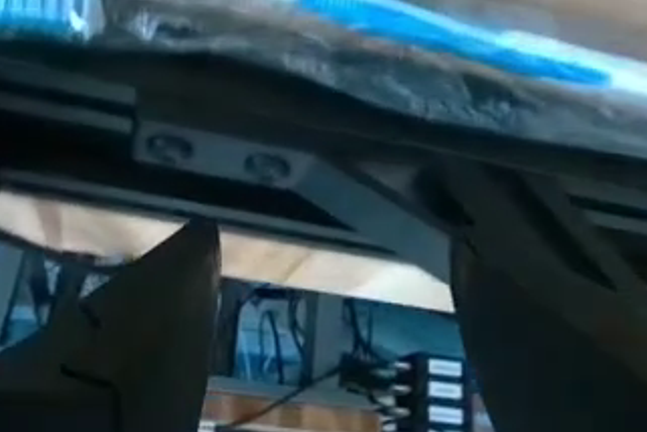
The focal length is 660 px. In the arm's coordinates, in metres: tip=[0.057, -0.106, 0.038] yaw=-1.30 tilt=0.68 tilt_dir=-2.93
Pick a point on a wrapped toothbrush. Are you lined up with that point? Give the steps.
Wrapped toothbrush: at (331, 21)
Going straight down, the gripper lands at: (336, 110)
Gap right in the image ≈ -0.002 m
Gap up in the image ≈ 0.015 m
Image right, in the arm's axes = (cos(yaw), sin(yaw)) = (cos(-1.30), sin(-1.30)) = (0.267, -0.964)
Image up, in the arm's axes = (-sin(yaw), cos(yaw)) = (0.964, 0.267)
Move = gap right × image right + gap up × image up = -0.002 × (0.267, -0.964) + 0.015 × (0.964, 0.267) = (0.014, 0.006) m
New position = tip + move = (0.057, -0.106) + (0.014, 0.006) = (0.071, -0.100) m
Length of the move = √(0.014² + 0.006²) = 0.015 m
Lined up (within 0.02 m)? 0.015 < 0.02, so yes
